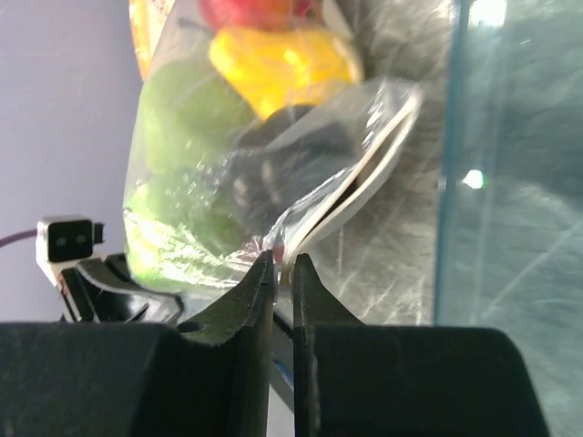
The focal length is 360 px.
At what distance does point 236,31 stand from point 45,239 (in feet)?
0.87

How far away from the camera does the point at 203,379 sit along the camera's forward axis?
0.04 m

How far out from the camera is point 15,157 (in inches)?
22.26

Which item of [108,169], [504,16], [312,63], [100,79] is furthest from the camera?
[108,169]

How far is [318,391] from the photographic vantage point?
0.03 meters

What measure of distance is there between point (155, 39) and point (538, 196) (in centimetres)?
51.2

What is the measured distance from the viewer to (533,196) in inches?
6.51

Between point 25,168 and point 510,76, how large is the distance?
68.6 centimetres

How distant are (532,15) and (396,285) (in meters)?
0.17

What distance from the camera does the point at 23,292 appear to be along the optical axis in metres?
0.64

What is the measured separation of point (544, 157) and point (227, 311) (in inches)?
6.06

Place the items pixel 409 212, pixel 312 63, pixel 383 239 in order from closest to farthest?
pixel 312 63
pixel 409 212
pixel 383 239

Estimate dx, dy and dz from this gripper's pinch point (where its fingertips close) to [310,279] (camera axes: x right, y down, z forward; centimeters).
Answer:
(0.9, 0.1, -3.9)

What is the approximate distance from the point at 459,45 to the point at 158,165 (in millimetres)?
182

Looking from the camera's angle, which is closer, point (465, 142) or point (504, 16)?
point (504, 16)

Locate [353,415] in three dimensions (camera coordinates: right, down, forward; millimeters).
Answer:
(5, 16, 29)

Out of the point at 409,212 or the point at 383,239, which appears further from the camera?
the point at 383,239

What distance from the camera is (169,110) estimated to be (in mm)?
222

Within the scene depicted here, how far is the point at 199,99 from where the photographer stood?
0.716ft

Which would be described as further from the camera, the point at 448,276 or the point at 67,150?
the point at 67,150

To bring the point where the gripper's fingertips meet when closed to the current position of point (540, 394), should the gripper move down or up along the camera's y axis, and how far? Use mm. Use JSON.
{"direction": "down", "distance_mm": 76}

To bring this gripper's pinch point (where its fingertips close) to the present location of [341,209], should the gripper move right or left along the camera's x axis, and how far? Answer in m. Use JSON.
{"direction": "right", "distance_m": 0.024}

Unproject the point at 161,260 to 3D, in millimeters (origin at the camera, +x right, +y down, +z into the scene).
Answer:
(-88, 28, 228)

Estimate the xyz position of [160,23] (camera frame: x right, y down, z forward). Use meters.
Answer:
(-0.178, -0.250, 0.458)

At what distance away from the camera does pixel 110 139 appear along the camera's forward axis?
0.64m

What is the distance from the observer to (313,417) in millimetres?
29

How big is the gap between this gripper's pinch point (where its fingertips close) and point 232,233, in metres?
0.05
